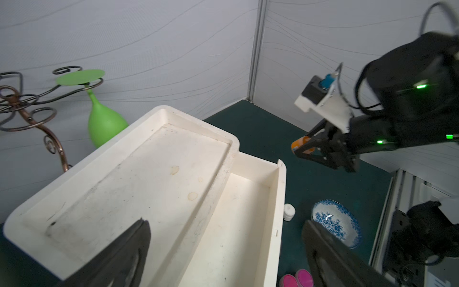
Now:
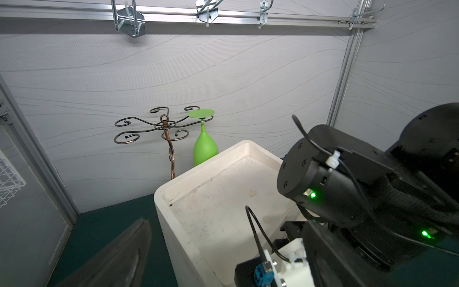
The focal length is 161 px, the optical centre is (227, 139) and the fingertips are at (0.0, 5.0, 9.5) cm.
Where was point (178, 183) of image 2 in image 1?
[57, 190]
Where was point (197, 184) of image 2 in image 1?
[95, 180]
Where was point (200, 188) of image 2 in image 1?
[102, 183]
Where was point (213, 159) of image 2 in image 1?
[115, 140]
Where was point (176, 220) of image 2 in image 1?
[56, 250]
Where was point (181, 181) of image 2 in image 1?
[62, 185]
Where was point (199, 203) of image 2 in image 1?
[102, 205]
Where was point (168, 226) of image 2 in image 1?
[40, 266]
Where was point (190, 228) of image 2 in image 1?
[88, 246]
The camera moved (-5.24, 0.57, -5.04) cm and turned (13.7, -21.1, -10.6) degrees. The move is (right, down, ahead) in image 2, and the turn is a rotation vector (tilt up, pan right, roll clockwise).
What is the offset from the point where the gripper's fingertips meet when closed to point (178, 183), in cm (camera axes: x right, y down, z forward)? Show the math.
In image 1: (57, 190)
Lens distortion: small
Corrected for the turn = (57, 190) rotated by (-13.7, 21.1, 10.6) degrees = (135, 194)
Parallax in x = 135 - 178 = -43 px
Pixels from centre = 135 - 227 = -92 px
Depth = (focal length * move right - pixels from centre * move ahead) / parallax = (161 * (-5.24) - (-92) * (-5.04)) / (-43) = (-843.64 - 463.68) / (-43) = -1307.32 / (-43) = 30.4 cm
Right of the camera ≈ -9.2 cm
Down from the camera ≈ 7.8 cm
Offset = (right, down, depth) - fingertips = (-9.2, 7.8, 30.4) - (0.0, 5.0, 9.5) = (-9.2, 2.8, 20.9) cm
Between the fingers? no
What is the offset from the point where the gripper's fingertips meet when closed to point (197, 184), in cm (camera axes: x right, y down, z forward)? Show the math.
In image 1: (95, 180)
Lens distortion: small
Corrected for the turn = (95, 180) rotated by (-13.7, 21.1, 10.6) degrees = (161, 194)
Parallax in x = 161 - 197 = -36 px
Pixels from centre = 161 - 227 = -66 px
Depth = (focal length * move right - pixels from centre * move ahead) / parallax = (161 * (-5.24) - (-66) * (-5.04)) / (-36) = (-843.64 - 332.64) / (-36) = -1176.28 / (-36) = 32.7 cm
Right of the camera ≈ -6.1 cm
Down from the camera ≈ 8.6 cm
Offset = (right, down, depth) - fingertips = (-6.1, 8.6, 32.7) - (0.0, 5.0, 9.5) = (-6.1, 3.6, 23.2) cm
Between the fingers? no
